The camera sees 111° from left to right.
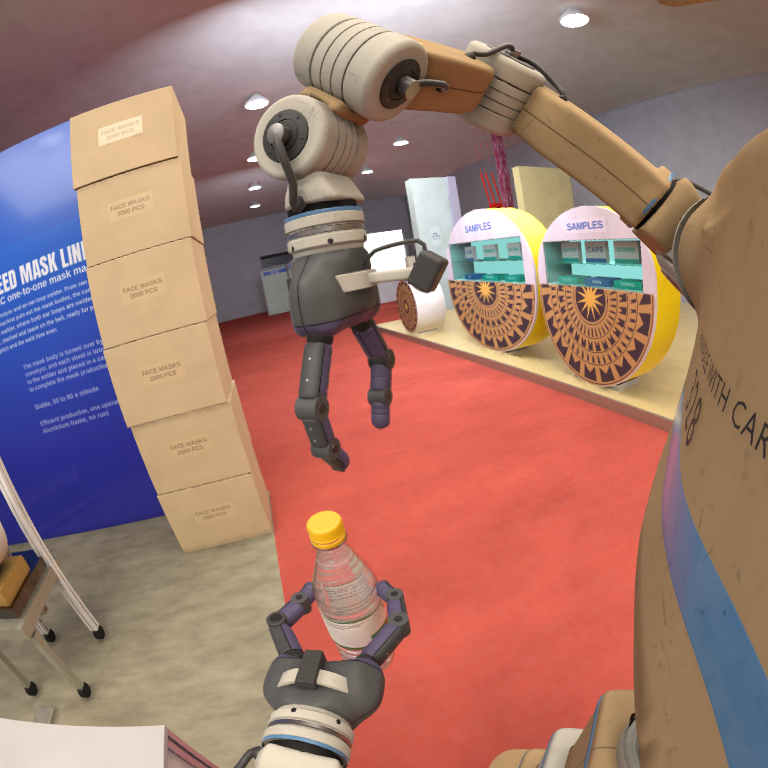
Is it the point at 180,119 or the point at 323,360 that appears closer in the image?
the point at 323,360

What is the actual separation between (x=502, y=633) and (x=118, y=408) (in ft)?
8.734

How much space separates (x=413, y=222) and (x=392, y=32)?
873.5cm

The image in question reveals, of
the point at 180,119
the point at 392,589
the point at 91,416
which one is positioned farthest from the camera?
the point at 91,416

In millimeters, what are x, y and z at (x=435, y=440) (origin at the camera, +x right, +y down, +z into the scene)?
(420, 461, 3194)

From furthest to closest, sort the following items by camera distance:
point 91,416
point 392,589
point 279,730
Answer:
point 91,416
point 392,589
point 279,730

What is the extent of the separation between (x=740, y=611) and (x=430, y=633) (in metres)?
1.689

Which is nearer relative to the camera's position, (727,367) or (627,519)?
(727,367)

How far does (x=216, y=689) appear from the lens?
4.029 feet

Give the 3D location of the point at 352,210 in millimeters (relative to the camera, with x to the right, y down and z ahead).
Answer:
(-22, -121, 257)

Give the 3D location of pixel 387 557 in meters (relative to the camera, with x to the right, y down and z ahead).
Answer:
(0.019, 0.928, 1.984)

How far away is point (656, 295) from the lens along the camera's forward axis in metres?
2.492

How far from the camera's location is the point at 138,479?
97.40 inches

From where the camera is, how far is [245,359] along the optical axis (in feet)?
25.366

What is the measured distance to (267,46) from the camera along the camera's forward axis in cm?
345.2

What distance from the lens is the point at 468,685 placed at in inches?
46.38

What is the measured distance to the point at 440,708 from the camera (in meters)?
1.102

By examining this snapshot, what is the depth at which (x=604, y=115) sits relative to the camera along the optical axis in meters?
6.654

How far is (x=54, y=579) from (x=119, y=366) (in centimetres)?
115.6

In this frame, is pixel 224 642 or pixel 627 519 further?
pixel 627 519

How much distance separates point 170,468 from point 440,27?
5.564m

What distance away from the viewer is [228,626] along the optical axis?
158.8cm

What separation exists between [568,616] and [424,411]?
8.423 feet
